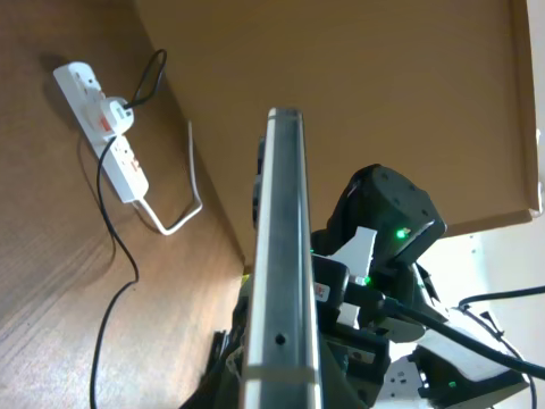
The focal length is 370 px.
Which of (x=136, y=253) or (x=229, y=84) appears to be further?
(x=229, y=84)

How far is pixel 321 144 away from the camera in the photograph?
0.916 meters

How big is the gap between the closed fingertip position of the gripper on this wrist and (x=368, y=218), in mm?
181

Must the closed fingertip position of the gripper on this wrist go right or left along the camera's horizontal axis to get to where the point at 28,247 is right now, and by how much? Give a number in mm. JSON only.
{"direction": "left", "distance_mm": 254}

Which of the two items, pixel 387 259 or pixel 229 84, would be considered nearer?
pixel 387 259

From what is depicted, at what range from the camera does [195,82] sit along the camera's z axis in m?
0.900

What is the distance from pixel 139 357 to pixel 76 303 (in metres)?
0.131

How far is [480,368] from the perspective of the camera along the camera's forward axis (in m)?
0.419

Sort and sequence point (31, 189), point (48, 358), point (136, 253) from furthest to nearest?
point (136, 253) > point (31, 189) > point (48, 358)

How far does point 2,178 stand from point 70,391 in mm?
229

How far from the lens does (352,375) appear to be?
0.235 metres

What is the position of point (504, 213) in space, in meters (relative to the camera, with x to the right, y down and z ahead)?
(0.601, 0.022, 0.926)

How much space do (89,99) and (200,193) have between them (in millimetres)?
403

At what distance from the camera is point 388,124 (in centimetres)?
87.3

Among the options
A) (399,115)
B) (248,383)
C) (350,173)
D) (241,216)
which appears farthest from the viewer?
(241,216)

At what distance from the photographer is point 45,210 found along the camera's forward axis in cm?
42.3

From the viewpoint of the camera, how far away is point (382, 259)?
0.275 metres

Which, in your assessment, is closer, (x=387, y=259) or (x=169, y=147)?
(x=387, y=259)

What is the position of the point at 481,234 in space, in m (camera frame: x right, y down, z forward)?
(1.718, 0.246, 2.943)

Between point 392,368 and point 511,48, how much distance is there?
2.368 ft

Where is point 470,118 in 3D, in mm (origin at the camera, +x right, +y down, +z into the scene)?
(465, -201, 842)

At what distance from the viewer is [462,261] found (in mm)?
3085

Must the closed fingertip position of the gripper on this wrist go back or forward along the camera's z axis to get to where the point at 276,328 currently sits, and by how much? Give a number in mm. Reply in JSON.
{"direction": "back", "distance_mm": 27}

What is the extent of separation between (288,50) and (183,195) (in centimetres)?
40.6

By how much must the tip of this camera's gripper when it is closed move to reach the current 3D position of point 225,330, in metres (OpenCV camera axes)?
(-0.106, 0.244, 0.725)

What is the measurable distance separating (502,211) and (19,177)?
101.4cm

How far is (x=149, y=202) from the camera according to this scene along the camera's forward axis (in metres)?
0.650
